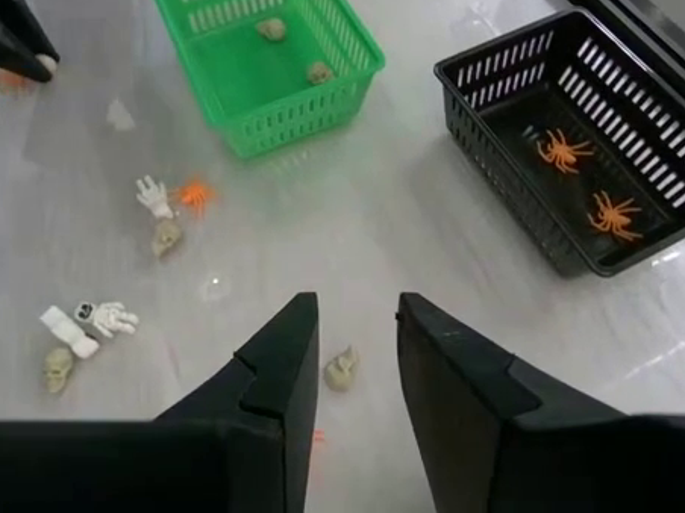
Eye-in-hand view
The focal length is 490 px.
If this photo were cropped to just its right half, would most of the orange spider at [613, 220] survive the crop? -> yes
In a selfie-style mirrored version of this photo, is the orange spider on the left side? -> yes
